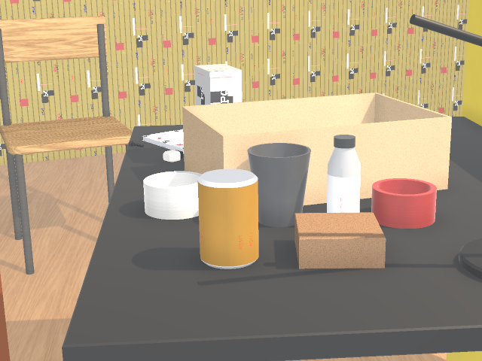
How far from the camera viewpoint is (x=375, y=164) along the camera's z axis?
1191 millimetres

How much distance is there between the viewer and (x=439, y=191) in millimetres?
1231

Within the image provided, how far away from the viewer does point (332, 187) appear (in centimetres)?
105.2

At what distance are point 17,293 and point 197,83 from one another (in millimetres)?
1378

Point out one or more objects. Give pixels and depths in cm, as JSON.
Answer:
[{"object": "plug", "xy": [172, 156], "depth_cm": 143.6}]

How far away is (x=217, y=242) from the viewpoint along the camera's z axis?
0.92 m

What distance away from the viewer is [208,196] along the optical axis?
35.82 inches

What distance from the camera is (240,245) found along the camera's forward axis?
3.023ft

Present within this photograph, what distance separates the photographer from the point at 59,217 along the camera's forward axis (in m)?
3.25

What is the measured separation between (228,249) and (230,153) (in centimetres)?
22.9

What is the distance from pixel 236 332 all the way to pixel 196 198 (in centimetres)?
37.7

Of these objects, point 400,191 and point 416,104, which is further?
point 416,104

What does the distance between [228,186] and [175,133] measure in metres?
0.77

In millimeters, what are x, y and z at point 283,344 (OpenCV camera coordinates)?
(43, 165, 766)

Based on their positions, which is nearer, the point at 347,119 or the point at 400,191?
the point at 400,191

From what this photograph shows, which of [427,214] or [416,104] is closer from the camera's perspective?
[427,214]

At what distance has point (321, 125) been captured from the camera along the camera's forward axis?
1427 millimetres

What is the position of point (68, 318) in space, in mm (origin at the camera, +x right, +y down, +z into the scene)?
(-527, 422, 2316)
